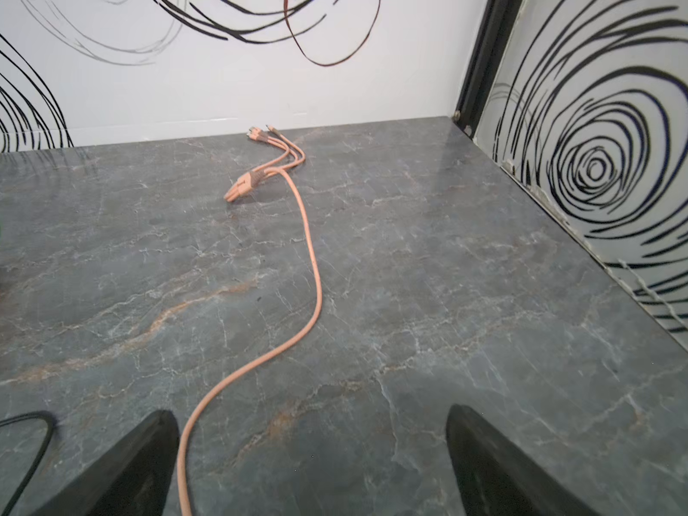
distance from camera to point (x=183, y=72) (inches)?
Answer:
14.9 inches.
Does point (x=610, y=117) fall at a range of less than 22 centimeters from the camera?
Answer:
No.
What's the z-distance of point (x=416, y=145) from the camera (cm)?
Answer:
38.4 centimeters.
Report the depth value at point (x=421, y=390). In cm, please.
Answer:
17.7 centimeters.
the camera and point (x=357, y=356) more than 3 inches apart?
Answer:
Yes.
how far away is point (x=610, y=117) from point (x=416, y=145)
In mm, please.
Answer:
178 millimeters.
